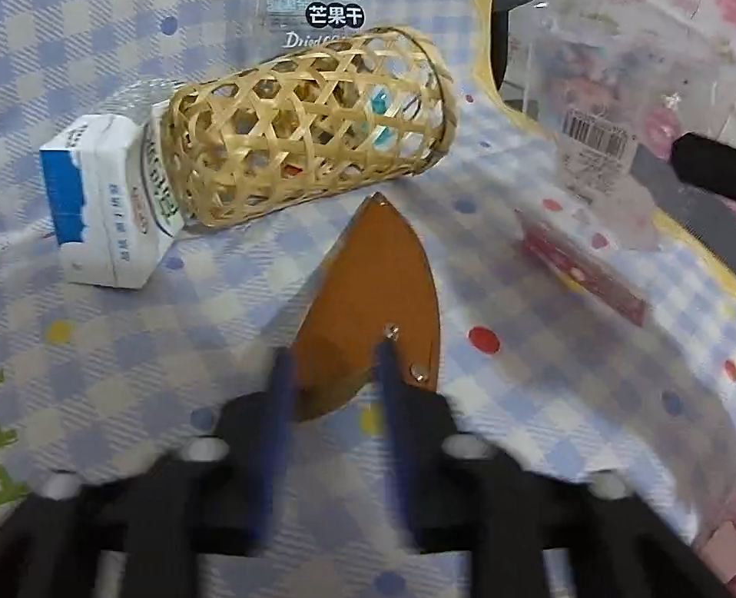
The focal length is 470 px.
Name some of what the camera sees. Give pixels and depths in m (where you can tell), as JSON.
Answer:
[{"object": "brown leather sheath", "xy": [372, 281]}, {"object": "pink packet", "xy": [580, 272], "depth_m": 0.251}, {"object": "clear dried mango wrapper", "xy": [327, 12]}, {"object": "woven bamboo basket", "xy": [311, 135], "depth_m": 0.195}]

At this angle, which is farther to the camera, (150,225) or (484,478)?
(150,225)

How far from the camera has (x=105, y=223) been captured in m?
0.164

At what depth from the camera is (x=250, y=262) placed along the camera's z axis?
215 mm

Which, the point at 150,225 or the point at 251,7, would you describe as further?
the point at 251,7

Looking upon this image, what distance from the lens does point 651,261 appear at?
28.0cm

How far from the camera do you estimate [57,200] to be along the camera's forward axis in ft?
0.513

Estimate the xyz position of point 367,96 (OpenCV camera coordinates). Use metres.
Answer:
(0.001, -0.091, 0.201)

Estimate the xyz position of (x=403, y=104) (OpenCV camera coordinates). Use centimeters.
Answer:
(1.8, -9.2, 21.3)

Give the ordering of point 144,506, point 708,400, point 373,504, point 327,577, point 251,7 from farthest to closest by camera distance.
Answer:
point 251,7 → point 708,400 → point 373,504 → point 327,577 → point 144,506

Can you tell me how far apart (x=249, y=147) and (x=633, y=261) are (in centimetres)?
24.6

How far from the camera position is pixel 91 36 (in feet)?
0.618

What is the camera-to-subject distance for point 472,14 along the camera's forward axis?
14.14 inches

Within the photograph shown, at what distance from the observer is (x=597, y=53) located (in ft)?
0.496

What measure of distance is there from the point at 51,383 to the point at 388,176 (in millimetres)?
193

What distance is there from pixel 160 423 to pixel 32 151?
6.87 inches

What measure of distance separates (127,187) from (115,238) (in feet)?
0.070

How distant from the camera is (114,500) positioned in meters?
0.071
